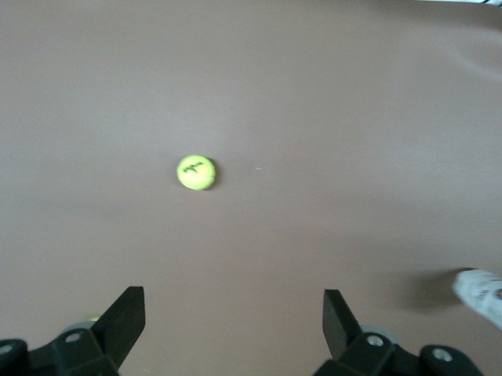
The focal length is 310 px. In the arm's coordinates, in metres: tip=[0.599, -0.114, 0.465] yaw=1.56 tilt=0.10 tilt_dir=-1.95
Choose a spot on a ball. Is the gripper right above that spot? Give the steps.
Ball: at (196, 171)
Spot straight below the gripper: (271, 209)
Gap right in the picture ≈ -0.140 m
Gap up in the picture ≈ 0.080 m
Picture right, in the arm's axes = (cos(yaw), sin(yaw)) = (cos(1.56), sin(1.56)) = (0.011, 1.000)
Picture up, in the arm's axes = (-sin(yaw), cos(yaw)) = (-1.000, 0.011)
Move = gap right · picture right + gap up · picture up = -0.140 · (0.011, 1.000) + 0.080 · (-1.000, 0.011) = (-0.082, -0.139) m
Target = tip + move = (0.599, -0.114) + (-0.082, -0.139) = (0.517, -0.253) m
Distance to move = √((-0.082)² + (-0.139)²) = 0.161 m
Lined up (within 0.02 m)? 0.161 ≥ 0.02, so no
